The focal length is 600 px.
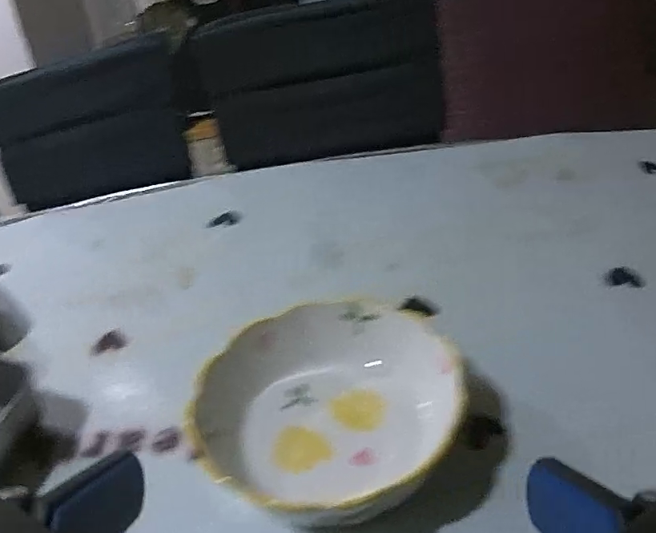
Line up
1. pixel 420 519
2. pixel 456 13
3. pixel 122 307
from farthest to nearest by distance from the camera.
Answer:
pixel 456 13 > pixel 122 307 > pixel 420 519

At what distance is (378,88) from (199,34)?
0.976 feet

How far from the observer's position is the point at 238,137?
96.8 centimetres

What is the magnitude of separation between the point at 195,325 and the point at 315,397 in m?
0.125

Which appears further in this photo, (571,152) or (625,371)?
(571,152)

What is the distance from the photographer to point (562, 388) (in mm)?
338

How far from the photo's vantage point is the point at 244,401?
36.5cm

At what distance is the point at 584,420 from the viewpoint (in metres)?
0.316

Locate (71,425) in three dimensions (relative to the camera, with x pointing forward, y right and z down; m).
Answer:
(0.375, -0.179, 0.107)

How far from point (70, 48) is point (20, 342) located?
221.4cm

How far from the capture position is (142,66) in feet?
2.947

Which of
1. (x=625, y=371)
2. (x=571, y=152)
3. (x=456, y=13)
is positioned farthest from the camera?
(x=456, y=13)

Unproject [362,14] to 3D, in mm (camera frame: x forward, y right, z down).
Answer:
(862, 51, -392)

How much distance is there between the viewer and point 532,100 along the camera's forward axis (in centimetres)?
180.4

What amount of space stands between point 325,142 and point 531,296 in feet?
2.070

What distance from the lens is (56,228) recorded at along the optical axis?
24.22 inches

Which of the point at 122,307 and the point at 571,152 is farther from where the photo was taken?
the point at 571,152

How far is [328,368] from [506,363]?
0.116 meters

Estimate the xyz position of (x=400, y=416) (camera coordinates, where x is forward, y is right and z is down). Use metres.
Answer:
(0.343, 0.043, 0.088)

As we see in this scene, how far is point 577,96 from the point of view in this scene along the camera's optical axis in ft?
5.888

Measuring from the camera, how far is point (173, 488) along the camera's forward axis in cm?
32.3

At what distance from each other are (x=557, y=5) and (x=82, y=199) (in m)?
1.493
